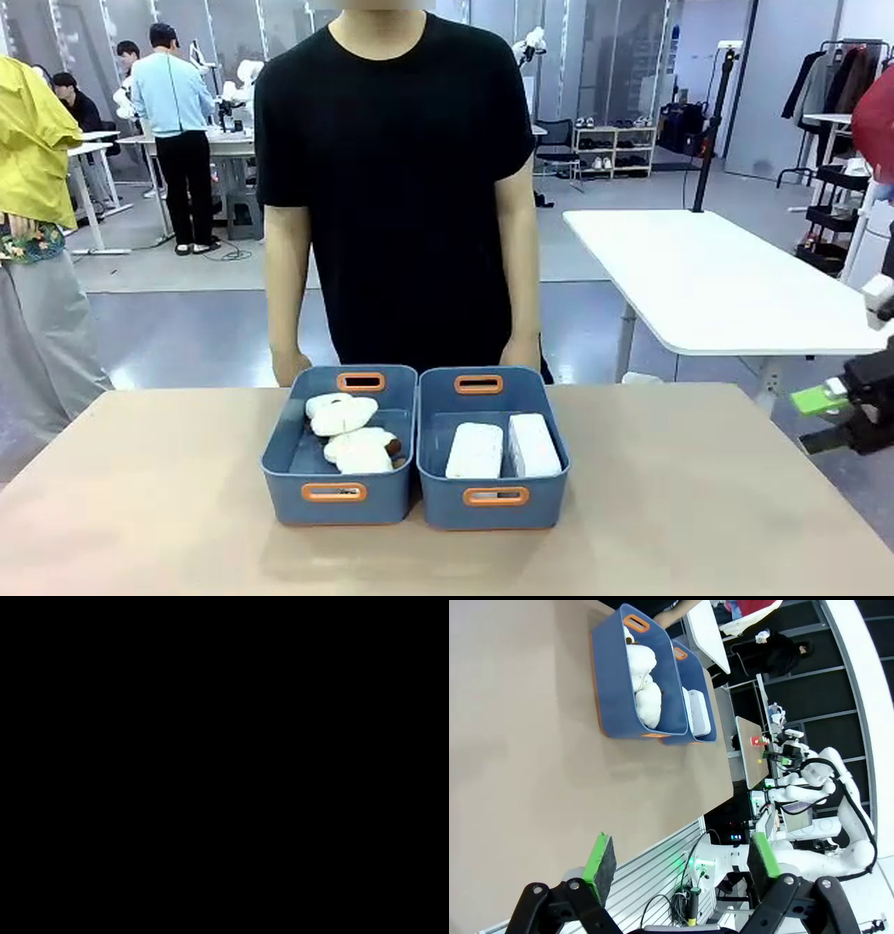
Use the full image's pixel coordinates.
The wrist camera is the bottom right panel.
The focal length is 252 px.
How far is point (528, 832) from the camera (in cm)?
30.6
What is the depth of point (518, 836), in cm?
29.1
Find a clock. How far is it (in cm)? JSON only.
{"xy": [697, 715], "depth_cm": 71.3}
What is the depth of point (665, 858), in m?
0.837
